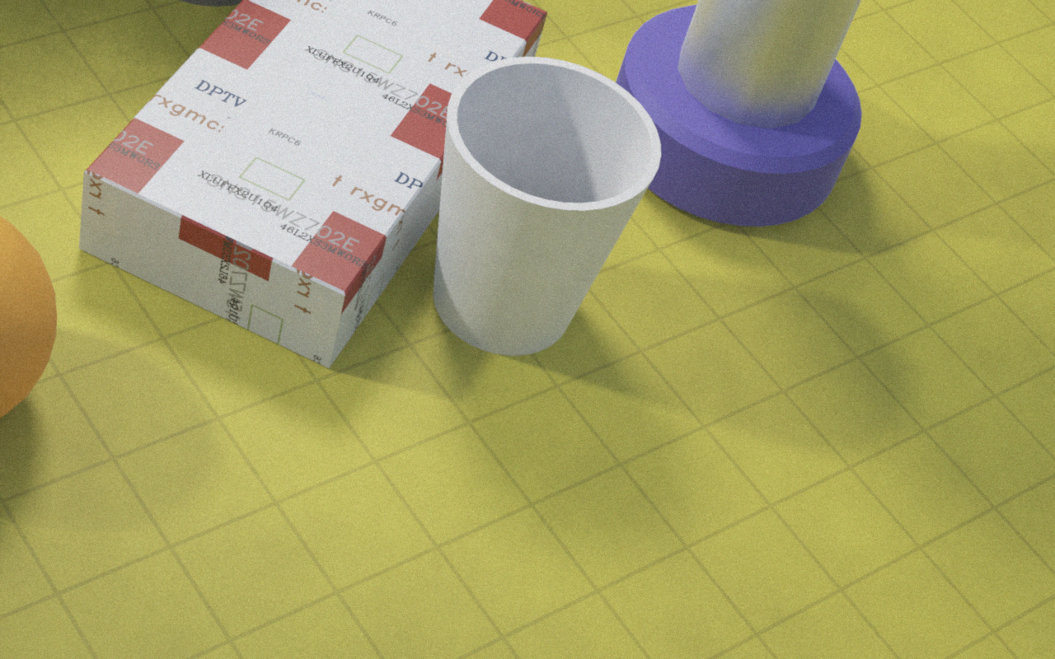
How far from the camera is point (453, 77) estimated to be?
667 millimetres

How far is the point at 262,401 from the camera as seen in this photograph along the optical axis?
0.604m

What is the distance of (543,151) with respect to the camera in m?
0.638

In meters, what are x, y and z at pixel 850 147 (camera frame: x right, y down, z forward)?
(0.116, -0.065, 0.699)

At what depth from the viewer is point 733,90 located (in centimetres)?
67.8

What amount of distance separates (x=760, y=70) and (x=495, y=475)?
17.4 centimetres

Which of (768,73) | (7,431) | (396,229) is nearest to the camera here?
(7,431)

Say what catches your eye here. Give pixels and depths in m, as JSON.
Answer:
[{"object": "box", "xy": [295, 159], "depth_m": 0.625}]

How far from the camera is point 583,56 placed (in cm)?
74.8

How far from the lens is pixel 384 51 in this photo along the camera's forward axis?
26.31 inches

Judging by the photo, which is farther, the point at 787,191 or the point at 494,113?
the point at 787,191

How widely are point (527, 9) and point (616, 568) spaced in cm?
21.9

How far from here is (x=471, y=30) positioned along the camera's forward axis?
685mm

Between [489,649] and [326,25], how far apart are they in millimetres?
233

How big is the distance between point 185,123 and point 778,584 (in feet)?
0.784

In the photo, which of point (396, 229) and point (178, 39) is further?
point (178, 39)

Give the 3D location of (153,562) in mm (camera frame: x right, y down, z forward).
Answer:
(-107, 67, 558)

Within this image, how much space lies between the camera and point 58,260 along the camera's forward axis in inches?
24.56
